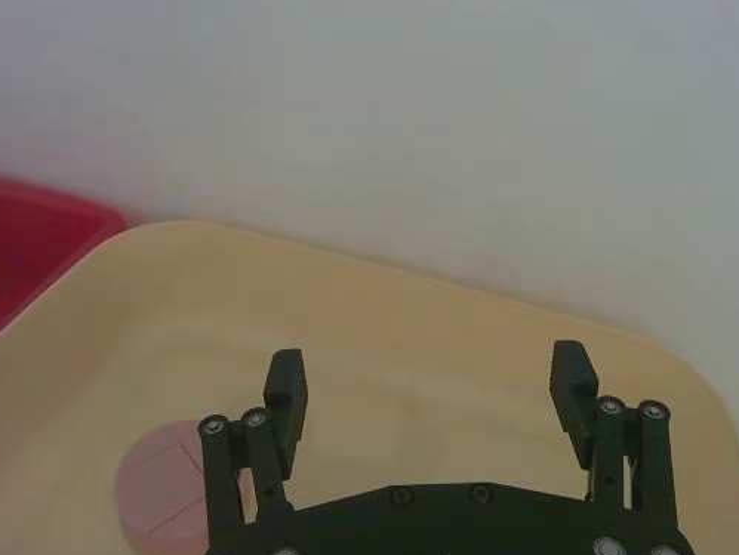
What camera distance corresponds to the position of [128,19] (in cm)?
30.5

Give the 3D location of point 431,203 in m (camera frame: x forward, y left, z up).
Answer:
(0.325, -0.035, 0.042)

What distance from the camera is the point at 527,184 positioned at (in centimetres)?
30.2

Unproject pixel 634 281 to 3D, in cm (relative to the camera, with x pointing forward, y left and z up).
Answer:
(32.0, -15.0, -0.3)

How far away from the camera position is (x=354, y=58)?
286 mm

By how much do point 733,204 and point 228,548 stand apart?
277 mm

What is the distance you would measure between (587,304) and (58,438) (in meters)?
0.294

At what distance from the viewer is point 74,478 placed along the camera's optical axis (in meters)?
0.299

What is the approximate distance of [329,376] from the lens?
0.357 metres

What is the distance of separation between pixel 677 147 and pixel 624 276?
0.266ft

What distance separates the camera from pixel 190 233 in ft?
1.140

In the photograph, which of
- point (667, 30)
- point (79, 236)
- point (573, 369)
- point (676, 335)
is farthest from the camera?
point (79, 236)

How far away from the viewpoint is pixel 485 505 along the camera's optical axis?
111mm

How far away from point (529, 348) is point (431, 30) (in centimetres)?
17.9

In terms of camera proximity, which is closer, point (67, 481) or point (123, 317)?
point (67, 481)

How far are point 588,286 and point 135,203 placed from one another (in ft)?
0.941

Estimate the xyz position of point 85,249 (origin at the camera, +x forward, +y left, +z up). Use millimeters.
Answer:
(334, 159, 16)

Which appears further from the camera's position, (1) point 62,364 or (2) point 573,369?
(1) point 62,364

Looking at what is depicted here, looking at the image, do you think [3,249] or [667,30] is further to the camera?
[3,249]

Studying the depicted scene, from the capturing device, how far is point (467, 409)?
335 mm

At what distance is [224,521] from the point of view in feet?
0.414

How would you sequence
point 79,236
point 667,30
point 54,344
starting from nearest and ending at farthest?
point 667,30
point 54,344
point 79,236

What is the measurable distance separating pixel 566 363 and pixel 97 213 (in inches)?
11.92
